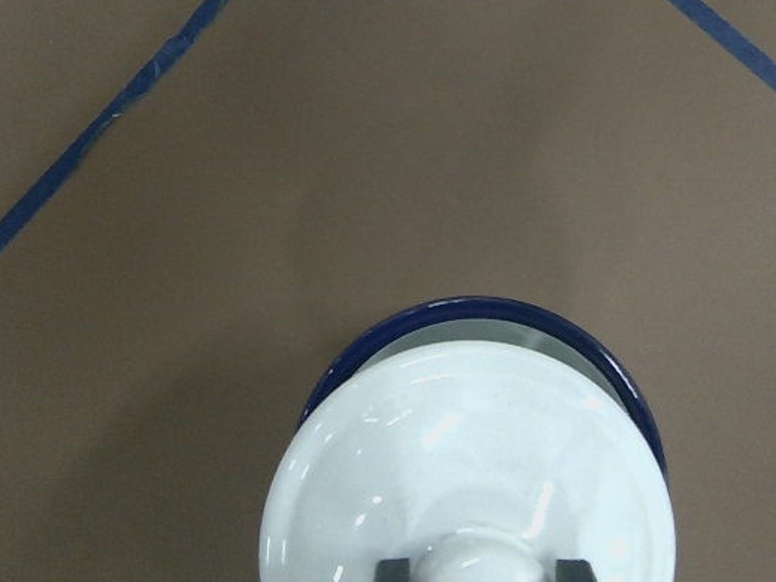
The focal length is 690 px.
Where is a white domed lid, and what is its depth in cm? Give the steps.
Pixel: (379, 461)
Opposite edges: (282, 461), (655, 461)
Size in pixels = 655 - 282 = 373 px
True size ≈ 9.1 cm
Depth = focal length × true size / size in pixels = 690 × 9.1 / 373 = 16.8 cm
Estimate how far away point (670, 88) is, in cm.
30.3
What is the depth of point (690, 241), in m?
0.299
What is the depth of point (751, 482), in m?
0.294
